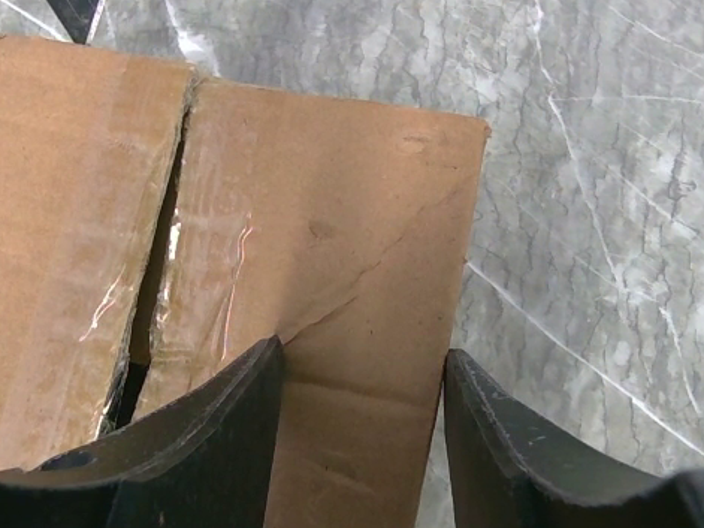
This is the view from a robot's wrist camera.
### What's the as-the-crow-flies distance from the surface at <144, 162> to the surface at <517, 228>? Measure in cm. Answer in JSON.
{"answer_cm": 15.9}

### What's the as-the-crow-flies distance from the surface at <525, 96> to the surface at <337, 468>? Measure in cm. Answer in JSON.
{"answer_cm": 19.7}

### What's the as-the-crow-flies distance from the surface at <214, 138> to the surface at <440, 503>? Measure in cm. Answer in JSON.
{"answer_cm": 16.4}

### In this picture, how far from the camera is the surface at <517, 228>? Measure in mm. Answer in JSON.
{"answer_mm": 252}

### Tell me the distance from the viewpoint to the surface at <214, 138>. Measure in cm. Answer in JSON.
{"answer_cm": 15.7}

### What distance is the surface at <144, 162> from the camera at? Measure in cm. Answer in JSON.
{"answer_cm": 15.4}

